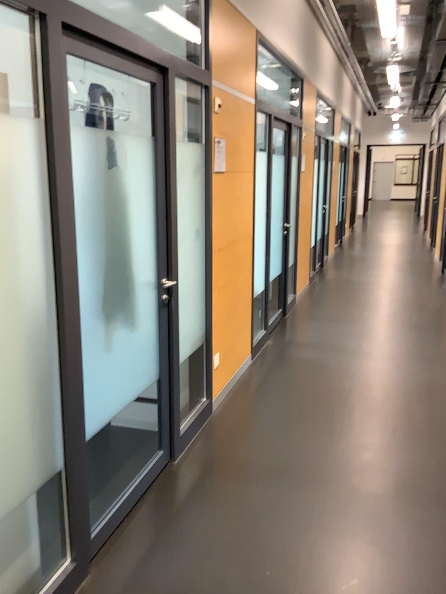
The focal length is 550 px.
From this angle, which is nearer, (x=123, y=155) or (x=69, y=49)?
(x=69, y=49)

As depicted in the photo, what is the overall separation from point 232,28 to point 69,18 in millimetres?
2045

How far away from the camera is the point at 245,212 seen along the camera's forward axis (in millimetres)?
4019

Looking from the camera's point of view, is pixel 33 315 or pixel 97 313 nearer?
pixel 33 315

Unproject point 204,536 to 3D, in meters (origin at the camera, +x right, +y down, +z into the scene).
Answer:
(-0.08, 1.05, 2.46)

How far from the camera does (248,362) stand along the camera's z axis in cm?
444

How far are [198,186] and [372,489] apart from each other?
76.3 inches

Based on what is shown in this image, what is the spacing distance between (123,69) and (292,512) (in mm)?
2117

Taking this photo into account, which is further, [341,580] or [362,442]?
[362,442]

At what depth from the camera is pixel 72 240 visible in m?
1.94

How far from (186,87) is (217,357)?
5.85 feet

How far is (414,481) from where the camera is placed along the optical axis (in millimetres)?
2882

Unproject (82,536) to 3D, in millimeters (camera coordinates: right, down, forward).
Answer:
(-554, 941, 2204)

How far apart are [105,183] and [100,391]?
0.88 meters

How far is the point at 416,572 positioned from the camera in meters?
2.23

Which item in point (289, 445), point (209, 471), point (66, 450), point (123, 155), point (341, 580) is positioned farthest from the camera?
point (289, 445)

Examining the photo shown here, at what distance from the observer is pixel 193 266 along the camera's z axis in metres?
3.31

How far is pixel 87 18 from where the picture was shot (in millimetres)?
1889

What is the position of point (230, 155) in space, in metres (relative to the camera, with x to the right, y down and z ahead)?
(0.05, -0.97, 3.73)

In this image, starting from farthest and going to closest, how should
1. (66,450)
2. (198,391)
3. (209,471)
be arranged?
(198,391)
(209,471)
(66,450)

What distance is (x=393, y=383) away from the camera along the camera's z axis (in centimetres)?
409

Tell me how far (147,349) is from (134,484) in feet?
2.21

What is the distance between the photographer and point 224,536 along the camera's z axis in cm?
246
